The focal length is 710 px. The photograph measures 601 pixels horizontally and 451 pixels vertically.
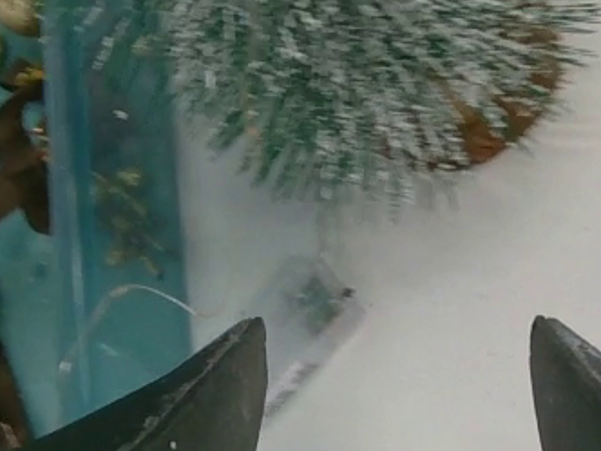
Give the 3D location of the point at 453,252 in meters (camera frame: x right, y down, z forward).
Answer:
(0.057, 0.010, 0.259)

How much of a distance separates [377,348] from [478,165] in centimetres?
8.0

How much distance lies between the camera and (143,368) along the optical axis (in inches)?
11.04

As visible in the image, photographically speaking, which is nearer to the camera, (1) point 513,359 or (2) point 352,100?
(2) point 352,100

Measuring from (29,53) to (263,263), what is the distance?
0.662 feet

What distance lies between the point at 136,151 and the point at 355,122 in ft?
0.460

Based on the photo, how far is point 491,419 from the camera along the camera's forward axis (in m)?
0.241

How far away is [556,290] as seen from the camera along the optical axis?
0.235 meters

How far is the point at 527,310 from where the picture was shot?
240 mm

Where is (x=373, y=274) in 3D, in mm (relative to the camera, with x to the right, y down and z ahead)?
(29, 19, 277)

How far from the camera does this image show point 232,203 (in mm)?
322

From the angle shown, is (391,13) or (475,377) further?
(475,377)

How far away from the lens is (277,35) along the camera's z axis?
6.45 inches

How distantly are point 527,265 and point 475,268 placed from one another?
0.020m

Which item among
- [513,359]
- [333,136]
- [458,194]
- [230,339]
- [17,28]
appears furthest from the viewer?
[17,28]

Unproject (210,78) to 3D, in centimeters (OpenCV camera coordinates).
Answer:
(-2.1, -3.6, 18.0)

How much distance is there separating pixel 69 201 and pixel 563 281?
0.171 meters

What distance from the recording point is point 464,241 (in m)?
0.258

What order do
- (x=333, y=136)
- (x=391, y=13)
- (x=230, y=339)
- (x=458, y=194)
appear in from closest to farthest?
1. (x=230, y=339)
2. (x=391, y=13)
3. (x=333, y=136)
4. (x=458, y=194)

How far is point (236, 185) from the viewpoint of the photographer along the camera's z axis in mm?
323

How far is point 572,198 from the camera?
0.238 m

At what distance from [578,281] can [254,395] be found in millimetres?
140

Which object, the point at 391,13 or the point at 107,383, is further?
the point at 107,383
